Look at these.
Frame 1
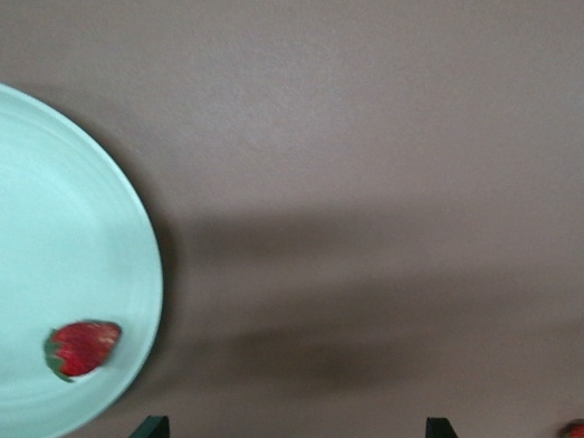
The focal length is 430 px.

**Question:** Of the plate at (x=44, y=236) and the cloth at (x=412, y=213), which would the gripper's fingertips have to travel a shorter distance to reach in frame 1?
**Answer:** the cloth

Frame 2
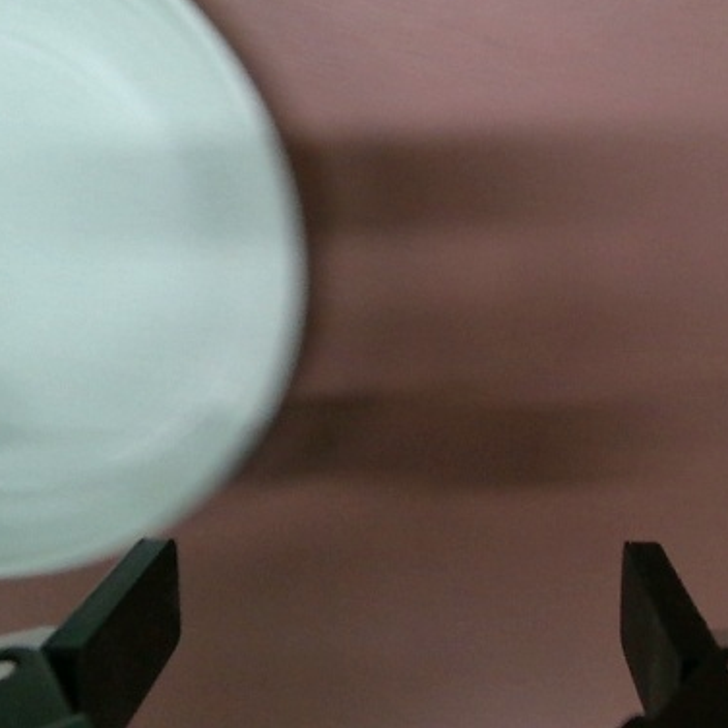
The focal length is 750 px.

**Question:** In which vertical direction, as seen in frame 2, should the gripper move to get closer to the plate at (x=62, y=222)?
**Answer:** up

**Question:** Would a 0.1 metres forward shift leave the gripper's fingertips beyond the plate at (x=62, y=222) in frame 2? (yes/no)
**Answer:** yes

